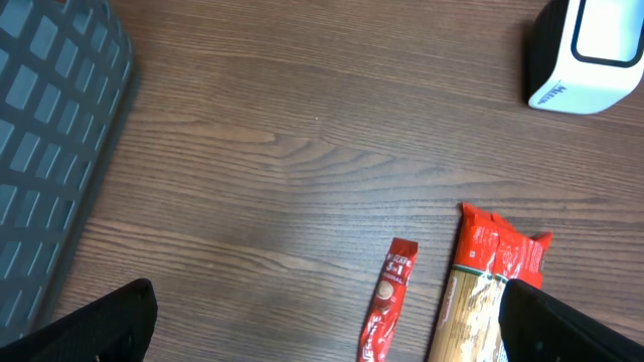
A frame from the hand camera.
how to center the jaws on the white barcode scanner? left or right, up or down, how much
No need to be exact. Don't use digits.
Right: twenty-six centimetres, up: five centimetres.
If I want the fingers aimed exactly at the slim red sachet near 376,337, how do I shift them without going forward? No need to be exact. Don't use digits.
Right: five centimetres, down: nineteen centimetres.
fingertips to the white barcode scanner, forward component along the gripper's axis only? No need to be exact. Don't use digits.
Twenty-eight centimetres.
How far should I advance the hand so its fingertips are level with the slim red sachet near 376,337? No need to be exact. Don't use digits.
Fourteen centimetres.
